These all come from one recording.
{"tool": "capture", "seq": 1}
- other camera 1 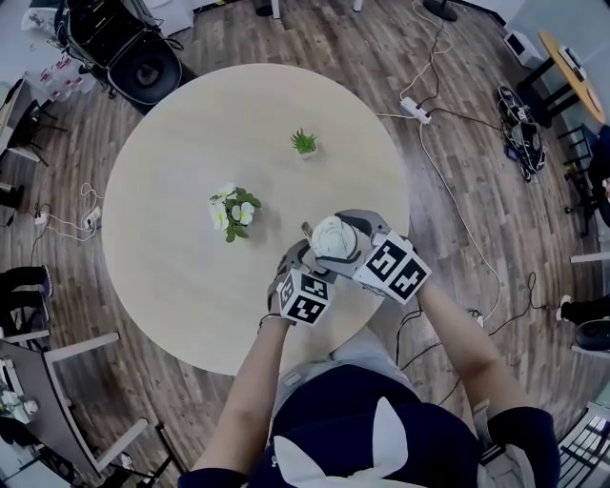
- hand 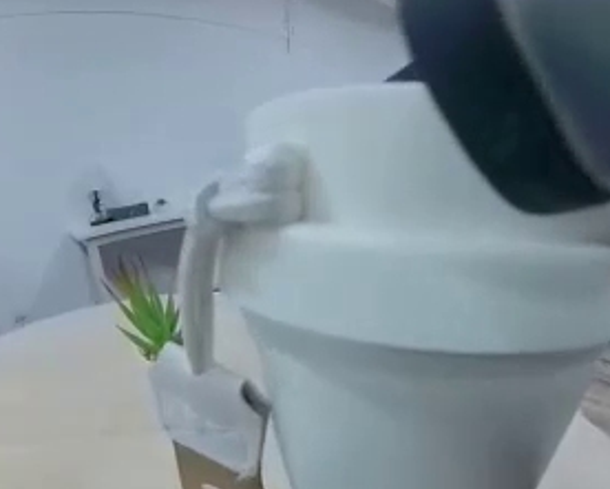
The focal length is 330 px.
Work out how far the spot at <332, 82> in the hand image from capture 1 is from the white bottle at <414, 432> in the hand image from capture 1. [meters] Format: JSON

{"result_m": 3.743}

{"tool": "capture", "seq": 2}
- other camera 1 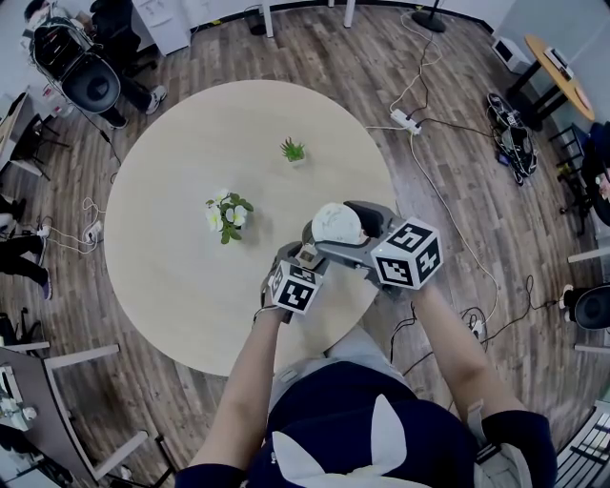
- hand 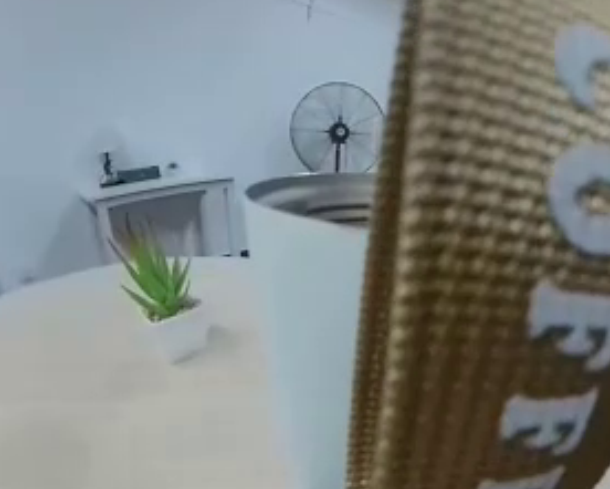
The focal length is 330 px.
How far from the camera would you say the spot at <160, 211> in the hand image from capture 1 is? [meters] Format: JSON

{"result_m": 2.466}

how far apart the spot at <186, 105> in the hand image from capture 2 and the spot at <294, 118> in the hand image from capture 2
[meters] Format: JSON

{"result_m": 0.816}

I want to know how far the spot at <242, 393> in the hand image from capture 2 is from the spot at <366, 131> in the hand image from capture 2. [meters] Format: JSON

{"result_m": 3.029}

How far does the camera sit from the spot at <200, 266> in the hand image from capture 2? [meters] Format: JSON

{"result_m": 0.564}

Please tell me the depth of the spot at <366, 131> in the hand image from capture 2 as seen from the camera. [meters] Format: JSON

{"result_m": 3.016}

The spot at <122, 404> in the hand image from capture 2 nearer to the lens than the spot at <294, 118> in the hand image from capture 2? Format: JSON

{"result": true}

